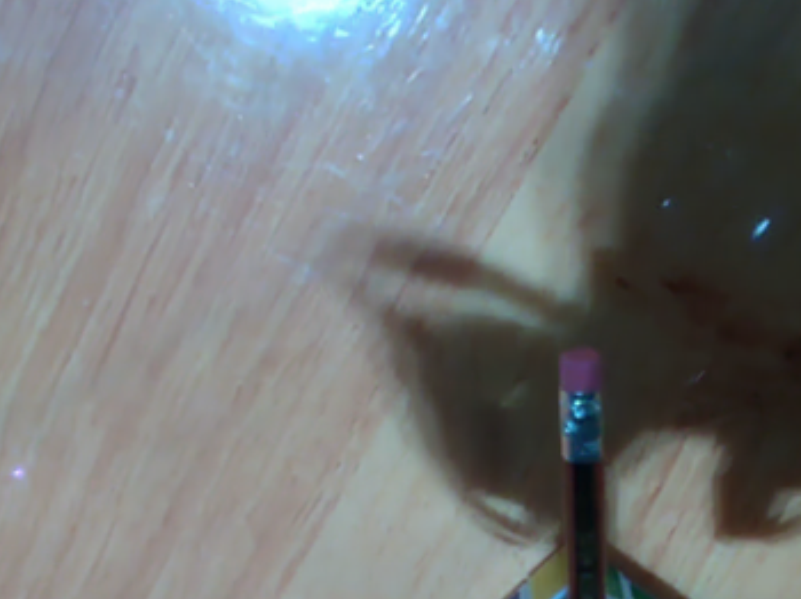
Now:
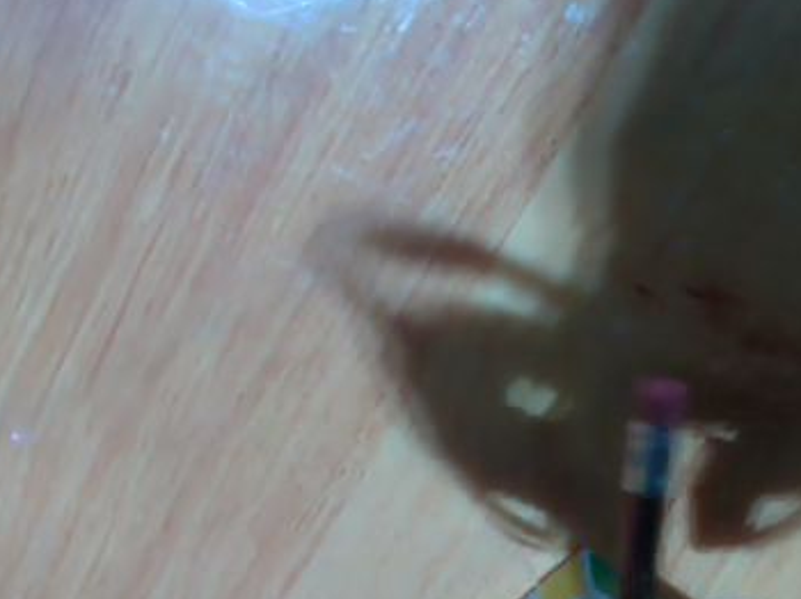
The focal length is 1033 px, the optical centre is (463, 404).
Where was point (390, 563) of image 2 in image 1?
[384, 556]
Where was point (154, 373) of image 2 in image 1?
[157, 368]
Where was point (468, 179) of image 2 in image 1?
[455, 177]
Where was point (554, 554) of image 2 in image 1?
[541, 548]
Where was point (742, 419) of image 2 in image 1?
[726, 410]
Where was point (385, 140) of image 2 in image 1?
[376, 140]
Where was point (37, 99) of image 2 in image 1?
[49, 103]
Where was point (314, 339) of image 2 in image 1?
[310, 333]
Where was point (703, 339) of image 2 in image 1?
[683, 331]
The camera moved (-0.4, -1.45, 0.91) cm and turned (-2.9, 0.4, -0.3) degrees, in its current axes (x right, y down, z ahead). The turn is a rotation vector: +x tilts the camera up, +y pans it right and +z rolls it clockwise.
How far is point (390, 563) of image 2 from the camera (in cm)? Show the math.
Same point in image 1: (384, 556)
Lens distortion: small
With the camera's turn undone = (384, 556) rotated by (2.9, -0.4, 0.3) degrees = (377, 503)
Parallax in y = 503 − 563 = -60 px
Pixels from centre = 503 − 404 = 99 px
Depth = (focal length × move down − pixels from centre × move ahead) ÷ parallax = (1033 × (-1.45) − 99 × 0.91) ÷ (-60) = (-1497.85 − 90.09) ÷ (-60) = -1587.94 ÷ (-60) = 26.5 cm
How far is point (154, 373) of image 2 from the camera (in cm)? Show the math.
Same point in image 1: (157, 368)
Lens distortion: small
With the camera's turn undone = (157, 368) rotated by (2.9, -0.4, 0.3) degrees = (149, 314)
Parallax in y = 314 − 373 = -59 px
Pixels from centre = 314 − 404 = -90 px
Depth = (focal length × move down − pixels from centre × move ahead) ÷ parallax = (1033 × (-1.45) − (-90) × 0.91) ÷ (-59) = (-1497.85 − (-81.9)) ÷ (-59) = -1415.95 ÷ (-59) = 24.0 cm
